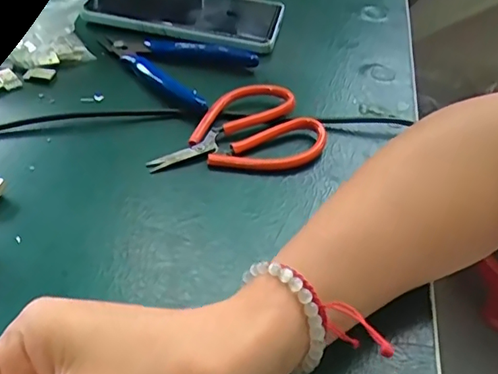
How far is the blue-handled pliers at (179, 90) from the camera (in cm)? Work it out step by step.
Edges: (98, 42), (258, 57)
True span across the line of sight ≈ 12.4 cm
Span in pixels = √((258 − 98)² + (57 − 42)²) = 161 px
Focal length ≈ 530 px
Distance from the camera = focal length × true span / span in pixels = 530 × 12.4 / 161 = 40.8 cm
